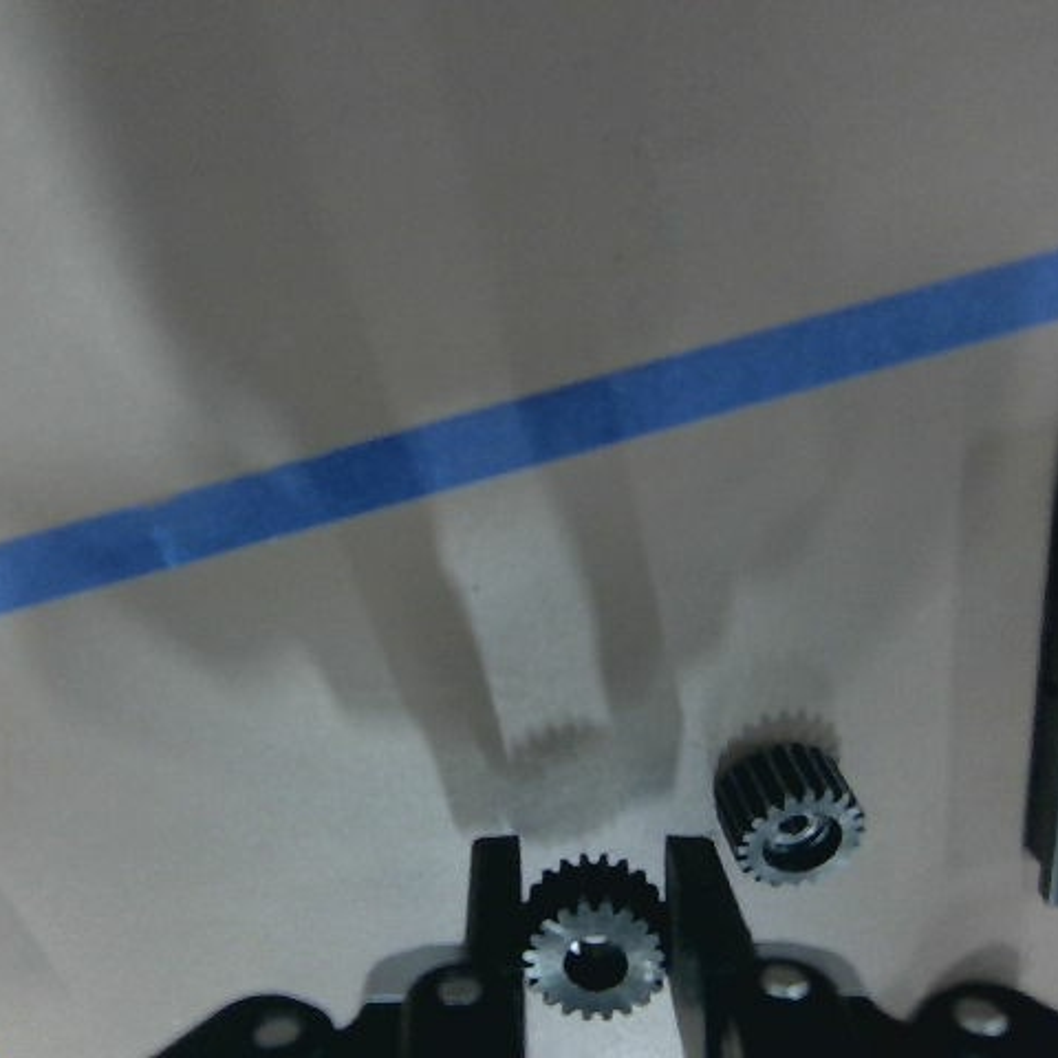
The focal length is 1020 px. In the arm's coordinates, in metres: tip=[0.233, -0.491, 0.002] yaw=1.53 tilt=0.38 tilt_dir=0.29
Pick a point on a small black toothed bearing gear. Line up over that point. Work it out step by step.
Small black toothed bearing gear: pixel (787, 810)
Spot straight below the gripper: (592, 899)
Offset right in the picture ~ 0.030 m
Offset up in the picture ~ 0.014 m
Picture right, in the arm's axes = (cos(yaw), sin(yaw)) = (cos(1.53), sin(1.53)) = (0.041, 0.999)
Picture up, in the arm's axes = (-sin(yaw), cos(yaw)) = (-0.999, 0.041)
Move = offset right * picture right + offset up * picture up = 0.030 * (0.041, 0.999) + 0.014 * (-0.999, 0.041) = (-0.013, 0.031) m
Target = tip + move = (0.233, -0.491) + (-0.013, 0.031) = (0.220, -0.460) m
Length of the move = sqrt((-0.013)**2 + 0.031**2) = 0.034 m
Lined up already (within 0.02 m)? 0.034 >= 0.02, so no
